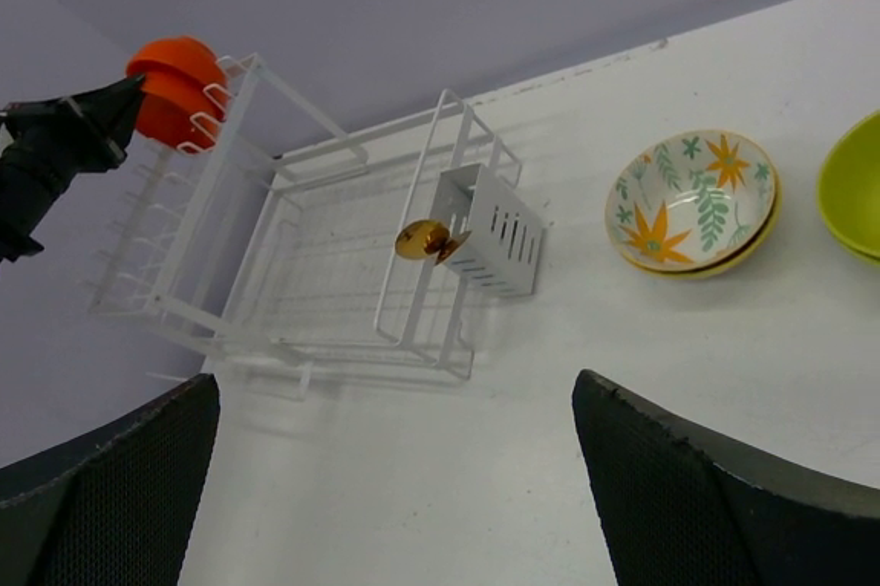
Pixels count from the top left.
Prompt: What direction, left or right, puts the gripper in line with the glossy lime green round bowl at 851,170?
Response: Right.

Prompt: What direction, left or right, puts the gripper in line with the white flower-patterned bowl at 694,198?
Response: Right.

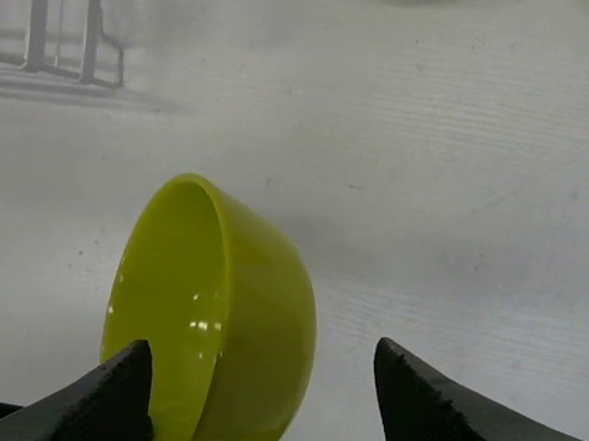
Prompt: What direction, left or right, puts the gripper in line with the glossy lime green round bowl at 211,285?
Response: Left.

